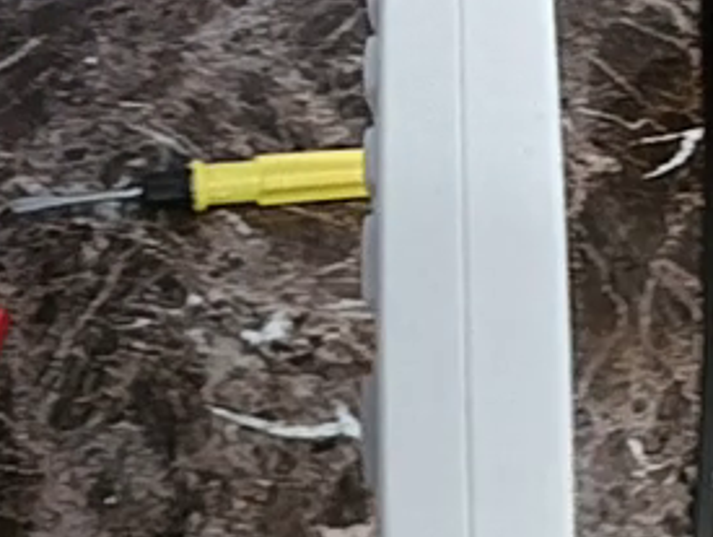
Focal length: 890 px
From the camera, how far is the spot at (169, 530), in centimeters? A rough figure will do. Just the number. 27
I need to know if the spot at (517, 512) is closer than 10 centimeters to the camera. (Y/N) Y.
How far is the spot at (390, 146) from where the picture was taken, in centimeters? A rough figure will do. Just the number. 9
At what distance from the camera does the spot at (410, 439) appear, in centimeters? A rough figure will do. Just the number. 8
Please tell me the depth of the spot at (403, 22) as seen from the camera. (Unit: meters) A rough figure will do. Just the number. 0.09
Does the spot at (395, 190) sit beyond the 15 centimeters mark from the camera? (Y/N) N.
